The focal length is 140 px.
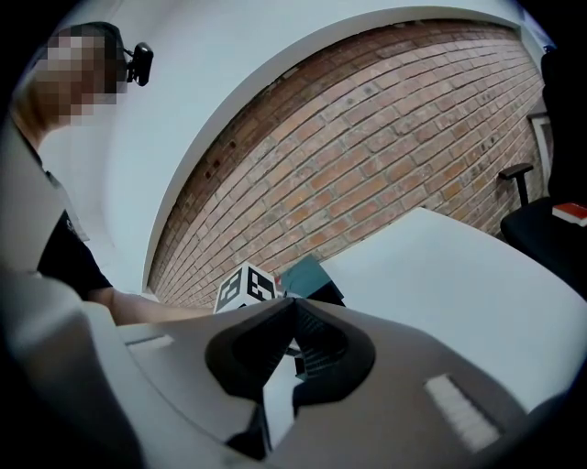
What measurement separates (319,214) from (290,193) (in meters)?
0.14

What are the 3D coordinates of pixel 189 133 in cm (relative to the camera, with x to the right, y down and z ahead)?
(-39.9, -37.0, 37.5)

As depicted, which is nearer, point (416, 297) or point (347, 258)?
point (416, 297)

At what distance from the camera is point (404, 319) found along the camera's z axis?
0.591 ft

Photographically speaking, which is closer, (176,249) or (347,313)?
(347,313)

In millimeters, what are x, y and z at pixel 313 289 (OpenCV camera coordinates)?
(42, 144, 326)

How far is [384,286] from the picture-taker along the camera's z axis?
274 mm

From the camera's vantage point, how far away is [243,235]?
0.63 meters

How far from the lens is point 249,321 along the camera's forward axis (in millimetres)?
67

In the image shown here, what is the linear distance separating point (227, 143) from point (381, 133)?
23.56 inches

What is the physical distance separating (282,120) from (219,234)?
59.7 cm

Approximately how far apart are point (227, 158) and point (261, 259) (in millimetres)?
493

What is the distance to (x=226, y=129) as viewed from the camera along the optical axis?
47.9 cm

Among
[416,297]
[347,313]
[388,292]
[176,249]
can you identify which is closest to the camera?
[347,313]

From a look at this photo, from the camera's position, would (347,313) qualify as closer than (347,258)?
Yes

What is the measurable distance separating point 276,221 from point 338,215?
0.25m

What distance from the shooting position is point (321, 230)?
1.762 ft

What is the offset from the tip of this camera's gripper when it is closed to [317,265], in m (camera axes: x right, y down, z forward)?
(0.075, 0.052, 0.318)

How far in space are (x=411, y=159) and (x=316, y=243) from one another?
0.48m

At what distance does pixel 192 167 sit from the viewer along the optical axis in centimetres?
50.7

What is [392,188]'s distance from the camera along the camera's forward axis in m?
0.42

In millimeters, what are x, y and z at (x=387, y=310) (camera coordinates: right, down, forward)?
(177, 154, 218)

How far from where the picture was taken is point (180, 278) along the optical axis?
965mm

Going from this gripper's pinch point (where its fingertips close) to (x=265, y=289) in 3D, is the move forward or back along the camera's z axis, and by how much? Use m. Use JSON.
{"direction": "forward", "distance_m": 0.074}

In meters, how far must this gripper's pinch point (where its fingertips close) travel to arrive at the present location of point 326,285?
0.23

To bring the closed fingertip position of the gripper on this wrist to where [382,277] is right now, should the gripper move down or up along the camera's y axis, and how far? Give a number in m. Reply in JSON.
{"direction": "down", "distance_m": 0.059}

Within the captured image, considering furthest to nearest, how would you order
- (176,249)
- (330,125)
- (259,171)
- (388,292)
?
(176,249), (259,171), (330,125), (388,292)
